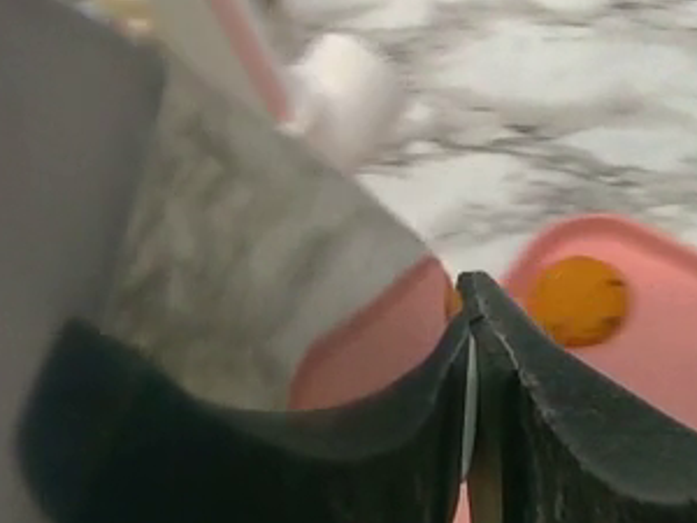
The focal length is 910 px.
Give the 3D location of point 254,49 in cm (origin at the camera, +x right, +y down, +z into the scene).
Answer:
(-2.4, -5.5, 23.3)

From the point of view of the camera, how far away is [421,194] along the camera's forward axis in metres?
0.448

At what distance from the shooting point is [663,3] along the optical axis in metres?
0.460

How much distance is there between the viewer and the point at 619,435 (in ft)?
0.264

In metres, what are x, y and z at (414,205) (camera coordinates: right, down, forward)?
(0.033, -0.028, 0.446)

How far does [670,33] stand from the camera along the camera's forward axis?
0.450m

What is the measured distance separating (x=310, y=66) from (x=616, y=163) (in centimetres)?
20.0

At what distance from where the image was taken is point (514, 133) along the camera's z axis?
44.9 centimetres

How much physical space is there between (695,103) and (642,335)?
4.94 inches

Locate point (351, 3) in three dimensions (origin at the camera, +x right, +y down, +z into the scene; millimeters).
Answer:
(2, -154, 532)

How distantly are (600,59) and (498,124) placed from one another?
63 mm

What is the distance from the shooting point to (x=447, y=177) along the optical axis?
448 millimetres

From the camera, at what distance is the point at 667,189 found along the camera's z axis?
1.338ft

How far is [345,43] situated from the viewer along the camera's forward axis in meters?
0.287

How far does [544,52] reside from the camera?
0.469m
